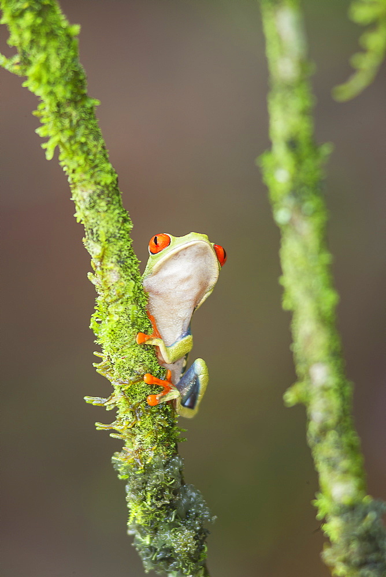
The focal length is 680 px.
Tell me the distance between the camera and the red eyed tree frog near <174, 312>. Answer in cm. Just the number.
18.3
